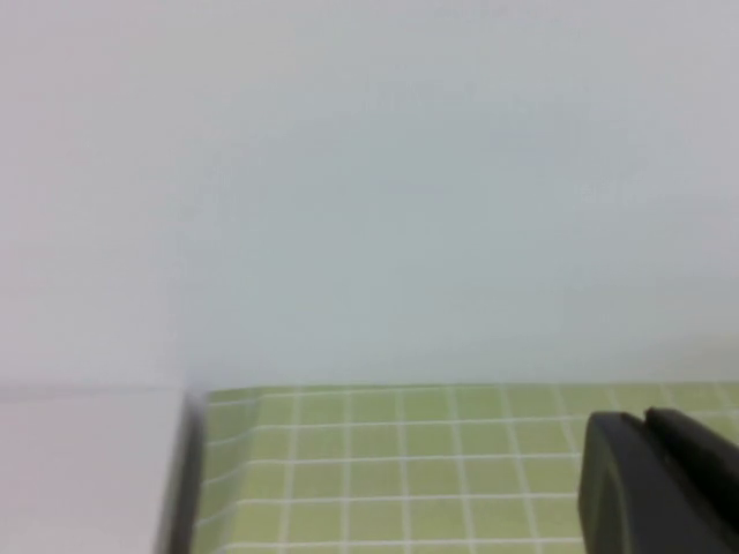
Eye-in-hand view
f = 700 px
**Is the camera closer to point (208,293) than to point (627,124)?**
No.

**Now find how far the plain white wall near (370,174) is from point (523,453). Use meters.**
Approximately 0.269 m.

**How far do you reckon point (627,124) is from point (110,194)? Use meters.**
Approximately 0.373 m.

